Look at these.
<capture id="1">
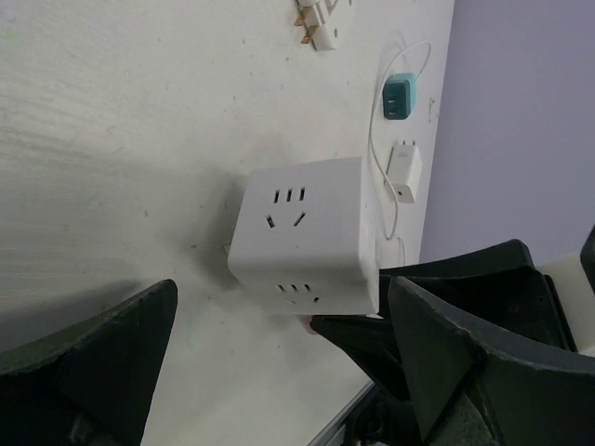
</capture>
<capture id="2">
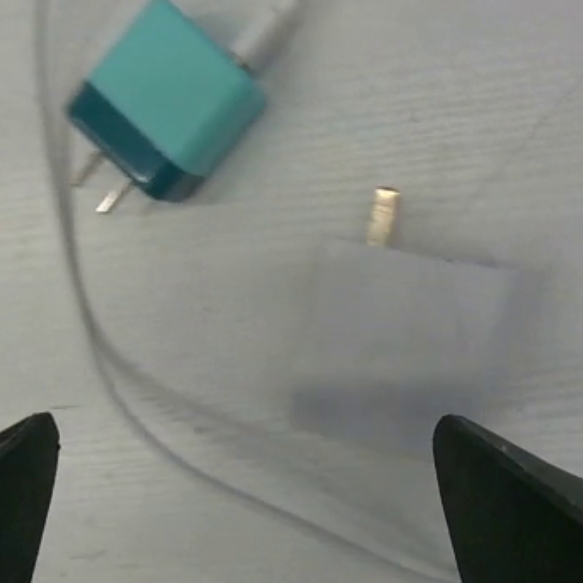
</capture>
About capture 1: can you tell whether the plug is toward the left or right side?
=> right
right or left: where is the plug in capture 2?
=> left
